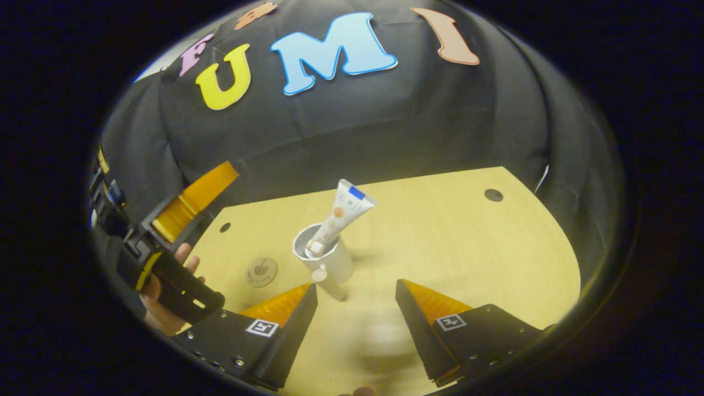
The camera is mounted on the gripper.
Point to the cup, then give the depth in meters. column 325, row 257, 0.232 m
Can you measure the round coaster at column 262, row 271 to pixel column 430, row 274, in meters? ~0.345 m
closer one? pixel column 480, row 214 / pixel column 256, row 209 Pixel column 480, row 214 is nearer.
